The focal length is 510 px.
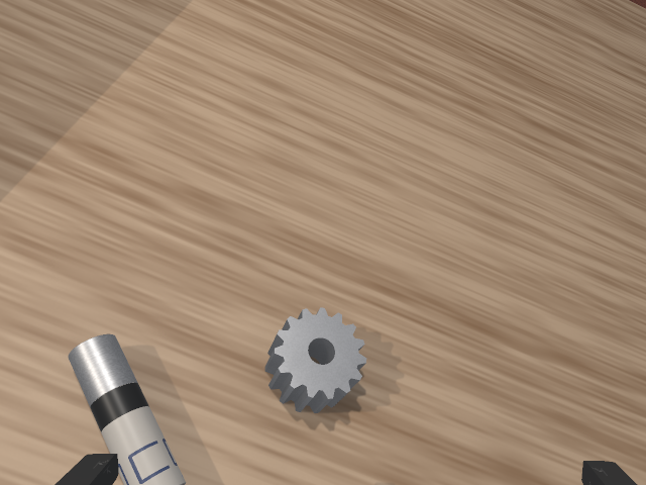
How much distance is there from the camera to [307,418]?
0.730 ft

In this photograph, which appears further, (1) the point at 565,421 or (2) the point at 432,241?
(2) the point at 432,241

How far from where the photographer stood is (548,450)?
24.4 centimetres

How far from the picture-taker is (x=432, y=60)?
1.298 feet

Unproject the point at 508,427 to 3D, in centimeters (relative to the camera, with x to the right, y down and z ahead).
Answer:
(9.1, 9.1, 24.5)

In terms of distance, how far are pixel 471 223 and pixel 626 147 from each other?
0.195 metres

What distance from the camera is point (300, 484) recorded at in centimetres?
20.8

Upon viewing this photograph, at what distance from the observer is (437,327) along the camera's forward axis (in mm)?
265

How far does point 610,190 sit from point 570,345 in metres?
0.150

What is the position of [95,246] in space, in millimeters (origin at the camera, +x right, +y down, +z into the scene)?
(-105, 2, 240)

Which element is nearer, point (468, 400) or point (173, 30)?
point (468, 400)

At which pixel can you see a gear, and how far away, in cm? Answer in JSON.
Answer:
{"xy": [324, 349], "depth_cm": 22.7}

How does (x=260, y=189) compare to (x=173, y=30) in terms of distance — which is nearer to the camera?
(x=260, y=189)

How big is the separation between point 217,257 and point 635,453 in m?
0.238

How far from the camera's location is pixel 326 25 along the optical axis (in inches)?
15.01

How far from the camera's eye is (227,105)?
310mm

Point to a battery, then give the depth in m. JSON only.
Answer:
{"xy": [123, 413], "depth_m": 0.189}

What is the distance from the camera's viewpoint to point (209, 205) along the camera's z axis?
268 mm

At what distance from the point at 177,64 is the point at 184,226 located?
120 millimetres
